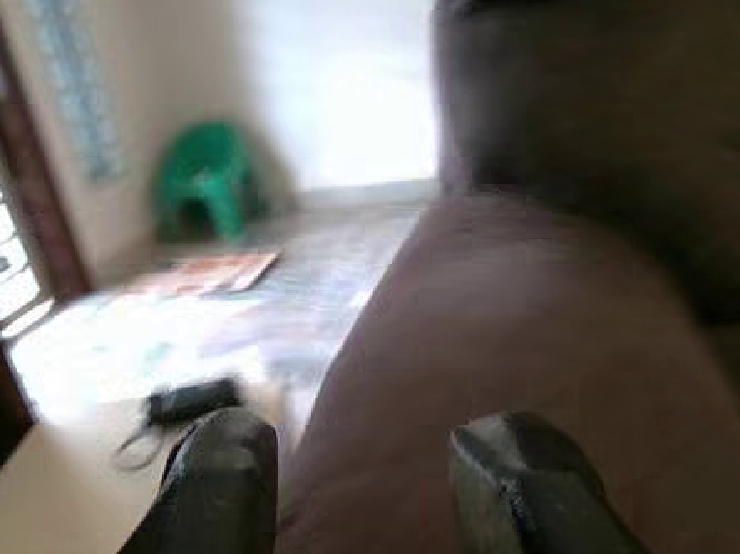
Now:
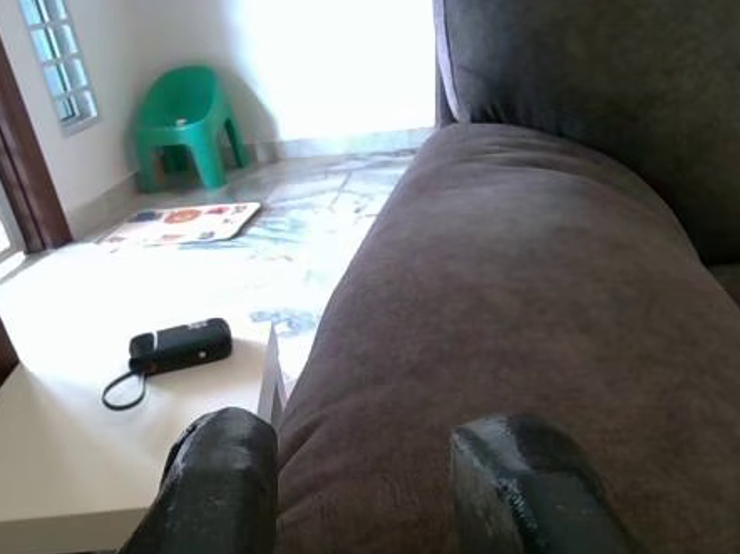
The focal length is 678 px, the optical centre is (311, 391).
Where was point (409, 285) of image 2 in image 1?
[398, 363]
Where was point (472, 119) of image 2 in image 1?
[471, 189]
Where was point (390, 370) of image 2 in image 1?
[374, 451]
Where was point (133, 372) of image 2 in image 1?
[149, 430]
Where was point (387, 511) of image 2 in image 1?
out of view
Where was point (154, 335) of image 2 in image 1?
[172, 390]
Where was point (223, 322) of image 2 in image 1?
[239, 373]
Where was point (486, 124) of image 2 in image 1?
[483, 195]
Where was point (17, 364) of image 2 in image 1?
[37, 419]
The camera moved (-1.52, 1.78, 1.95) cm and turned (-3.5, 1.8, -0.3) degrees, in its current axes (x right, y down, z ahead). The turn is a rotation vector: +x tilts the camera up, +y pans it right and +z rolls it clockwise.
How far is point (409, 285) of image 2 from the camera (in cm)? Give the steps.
In image 1: (398, 363)
Lens distortion: small
Without the rotation = (398, 363) rotated by (3.5, -1.8, 0.3) degrees = (377, 322)
Disparity in y = 322 - 285 = 37 px
Pixels from centre = 322 - 391 = -69 px
Depth = (focal length * move down - pixels from centre * move ahead) / disparity = (678 * 1.78 - (-69) * 1.95) / 37 = (1206.84 - (-134.55)) / 37 = 1341.39 / 37 = 36.3 cm
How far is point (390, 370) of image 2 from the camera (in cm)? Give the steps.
In image 1: (374, 451)
Lens distortion: small
Without the rotation = (374, 451) rotated by (3.5, -1.8, 0.3) degrees = (352, 410)
Disparity in y = 410 - 370 = 40 px
Pixels from centre = 410 - 391 = 19 px
Depth = (focal length * move down - pixels from centre * move ahead) / disparity = (678 * 1.78 - 19 * 1.95) / 40 = (1206.84 - 37.05) / 40 = 1169.79 / 40 = 29.2 cm
